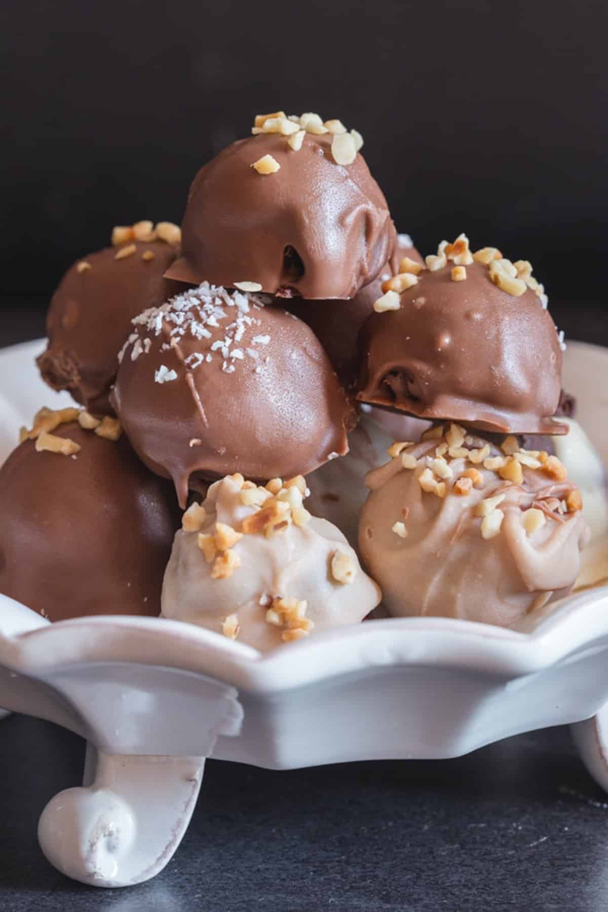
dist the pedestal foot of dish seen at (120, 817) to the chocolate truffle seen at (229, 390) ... 3 inches
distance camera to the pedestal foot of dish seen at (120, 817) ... 11 inches
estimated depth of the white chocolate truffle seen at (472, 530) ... 11 inches
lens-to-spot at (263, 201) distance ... 11 inches
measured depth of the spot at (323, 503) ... 12 inches
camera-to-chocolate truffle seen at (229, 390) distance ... 11 inches
